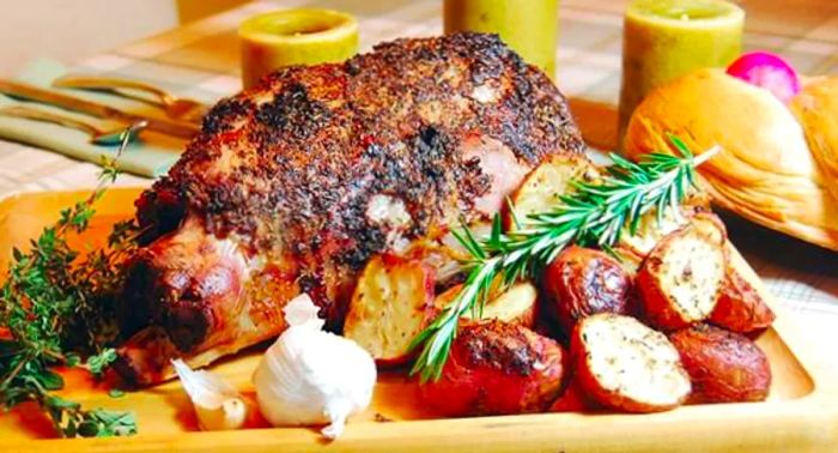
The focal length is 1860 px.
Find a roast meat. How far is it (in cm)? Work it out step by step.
Location: (328, 188)
Endpoints: (123, 310), (536, 70)
Size in the image = √((536 - 123)² + (310 - 70)²) = 478 px
Actual size ≈ 23.1 cm
Distance = focal length × actual size / size in the image = 1860 × 23.1 / 478 = 89.9 cm
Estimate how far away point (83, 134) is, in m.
1.210
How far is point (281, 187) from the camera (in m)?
0.884
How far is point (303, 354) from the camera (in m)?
0.816
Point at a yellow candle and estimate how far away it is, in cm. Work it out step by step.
Location: (295, 40)
Endpoints: (241, 50), (357, 28)
Size in the image = √((357 - 241)² + (50 - 28)²) = 118 px
Actual size ≈ 7.4 cm
Distance = focal length × actual size / size in the image = 1860 × 7.4 / 118 = 116.6 cm
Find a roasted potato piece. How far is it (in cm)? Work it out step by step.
Location: (497, 372)
Endpoints: (420, 388), (563, 357)
Size in the image = √((563 - 420)² + (388 - 357)²) = 146 px
Actual size ≈ 6.5 cm
Distance = focal length × actual size / size in the image = 1860 × 6.5 / 146 = 82.8 cm
